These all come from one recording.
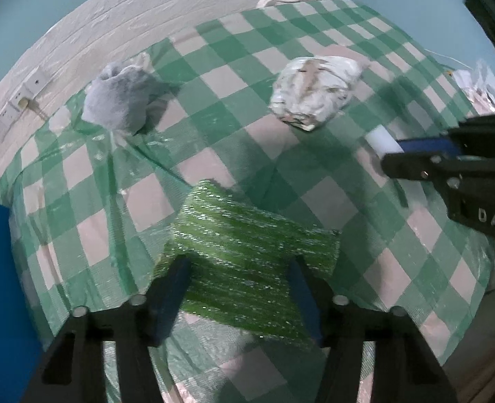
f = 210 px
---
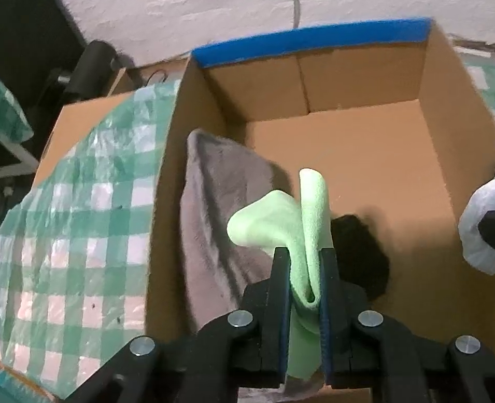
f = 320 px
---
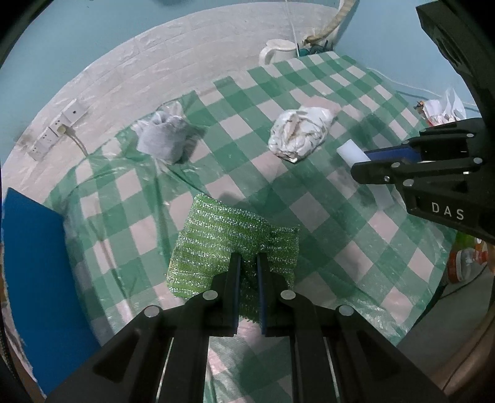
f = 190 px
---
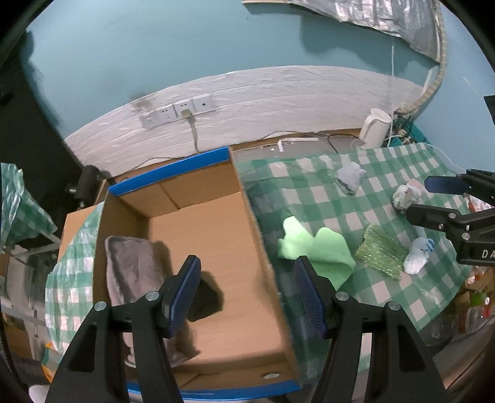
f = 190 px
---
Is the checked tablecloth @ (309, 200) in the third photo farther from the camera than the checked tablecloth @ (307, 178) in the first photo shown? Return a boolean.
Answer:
True
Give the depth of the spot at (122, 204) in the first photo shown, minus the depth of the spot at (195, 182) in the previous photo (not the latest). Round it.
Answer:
-7 cm.
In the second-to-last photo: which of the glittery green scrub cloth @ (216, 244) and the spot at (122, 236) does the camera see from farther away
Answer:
The spot at (122, 236).
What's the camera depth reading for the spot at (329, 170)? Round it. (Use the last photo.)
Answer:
35 cm.
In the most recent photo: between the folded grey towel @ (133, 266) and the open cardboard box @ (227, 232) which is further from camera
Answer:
The open cardboard box.
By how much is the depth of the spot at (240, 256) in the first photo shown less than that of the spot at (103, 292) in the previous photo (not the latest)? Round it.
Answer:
2 cm.
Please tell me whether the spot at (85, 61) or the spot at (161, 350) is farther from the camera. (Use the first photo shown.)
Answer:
The spot at (85, 61).
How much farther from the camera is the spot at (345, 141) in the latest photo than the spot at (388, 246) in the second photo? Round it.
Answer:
67 cm.
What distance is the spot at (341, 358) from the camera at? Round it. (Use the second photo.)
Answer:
7 cm.
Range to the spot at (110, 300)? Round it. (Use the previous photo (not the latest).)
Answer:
14 cm.
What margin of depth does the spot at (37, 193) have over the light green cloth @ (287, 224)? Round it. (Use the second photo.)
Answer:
22 cm.
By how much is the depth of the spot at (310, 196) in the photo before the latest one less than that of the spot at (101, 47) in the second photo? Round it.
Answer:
64 cm.
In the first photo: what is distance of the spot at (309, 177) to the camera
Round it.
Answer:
15 cm.
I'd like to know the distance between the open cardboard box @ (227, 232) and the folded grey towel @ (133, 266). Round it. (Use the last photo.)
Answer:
16 cm.
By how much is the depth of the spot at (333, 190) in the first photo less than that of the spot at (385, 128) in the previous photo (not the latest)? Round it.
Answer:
8 cm.
